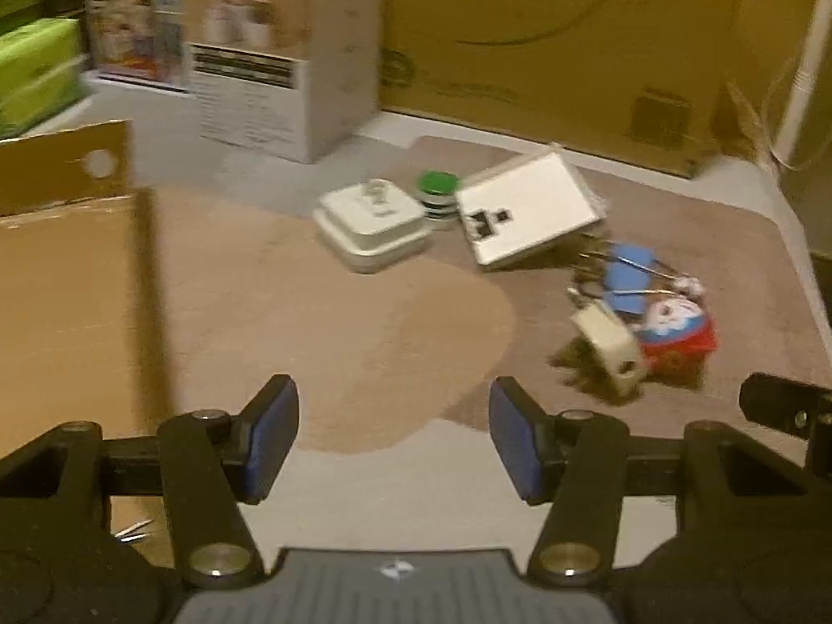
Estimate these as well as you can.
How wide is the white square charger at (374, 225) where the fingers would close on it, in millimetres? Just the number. 67
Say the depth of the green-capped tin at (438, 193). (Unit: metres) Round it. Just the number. 0.41
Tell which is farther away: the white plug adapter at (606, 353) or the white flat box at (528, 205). white flat box
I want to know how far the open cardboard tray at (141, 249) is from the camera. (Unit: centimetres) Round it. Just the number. 38
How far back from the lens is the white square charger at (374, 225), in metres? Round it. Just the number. 0.38
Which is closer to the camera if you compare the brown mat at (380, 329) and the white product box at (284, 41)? brown mat
